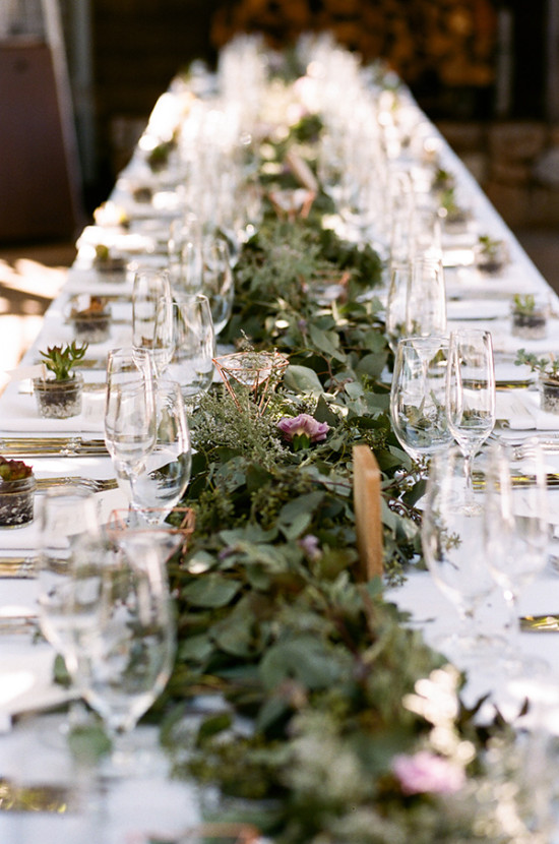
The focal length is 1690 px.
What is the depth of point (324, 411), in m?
1.979
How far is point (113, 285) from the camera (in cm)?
305.8
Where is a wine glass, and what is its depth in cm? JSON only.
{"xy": [68, 580], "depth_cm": 144.4}
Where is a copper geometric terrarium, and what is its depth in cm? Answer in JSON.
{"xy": [252, 374], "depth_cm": 199.5}
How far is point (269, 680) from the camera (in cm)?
147.0
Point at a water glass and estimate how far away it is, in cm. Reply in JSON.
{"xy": [457, 555], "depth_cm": 158.3}
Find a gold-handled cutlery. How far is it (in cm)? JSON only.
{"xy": [78, 482], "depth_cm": 199.3}
